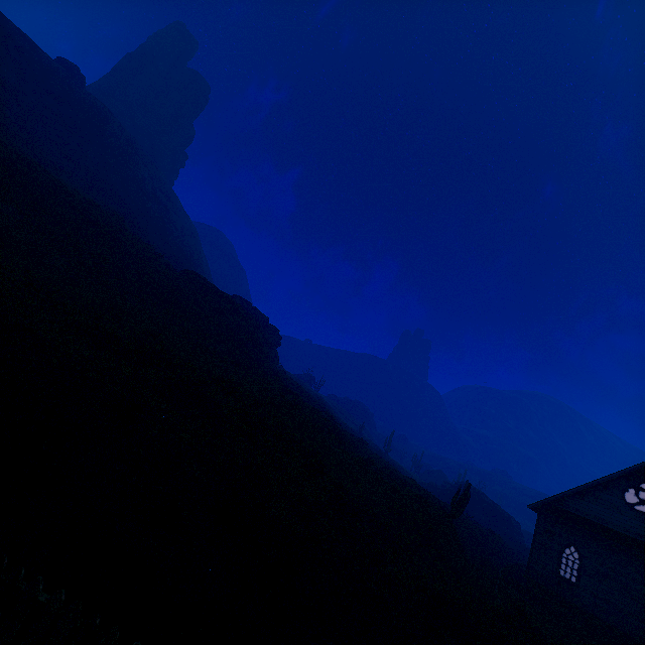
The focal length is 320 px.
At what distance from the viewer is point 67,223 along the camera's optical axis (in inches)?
875

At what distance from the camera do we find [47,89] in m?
37.0

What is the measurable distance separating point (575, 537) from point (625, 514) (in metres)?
3.13

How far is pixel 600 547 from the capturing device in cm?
1930

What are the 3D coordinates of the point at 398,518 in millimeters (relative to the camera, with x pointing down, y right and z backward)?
(10523, 4085, -17312)

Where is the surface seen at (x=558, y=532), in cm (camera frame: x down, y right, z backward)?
(1352, 1521, -2075)

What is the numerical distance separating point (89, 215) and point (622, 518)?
1666 inches

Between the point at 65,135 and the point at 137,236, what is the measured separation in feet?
50.9

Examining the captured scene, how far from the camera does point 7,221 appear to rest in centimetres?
1788

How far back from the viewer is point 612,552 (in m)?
18.9

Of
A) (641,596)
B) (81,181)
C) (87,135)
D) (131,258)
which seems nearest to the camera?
(641,596)

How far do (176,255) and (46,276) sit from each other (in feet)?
106

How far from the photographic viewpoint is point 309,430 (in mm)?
21438

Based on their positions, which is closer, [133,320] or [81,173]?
[133,320]

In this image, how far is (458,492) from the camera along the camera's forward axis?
21.5 meters

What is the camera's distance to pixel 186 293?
102 ft

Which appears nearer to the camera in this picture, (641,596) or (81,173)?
(641,596)

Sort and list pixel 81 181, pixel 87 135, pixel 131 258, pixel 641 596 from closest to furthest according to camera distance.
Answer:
1. pixel 641 596
2. pixel 131 258
3. pixel 81 181
4. pixel 87 135

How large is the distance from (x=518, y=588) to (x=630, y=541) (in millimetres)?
7024

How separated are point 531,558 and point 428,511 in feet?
26.4

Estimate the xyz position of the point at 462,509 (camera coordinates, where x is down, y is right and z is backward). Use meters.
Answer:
(12.11, 9.04, -20.89)

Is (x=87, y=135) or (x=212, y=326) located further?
(x=87, y=135)

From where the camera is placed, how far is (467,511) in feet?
149
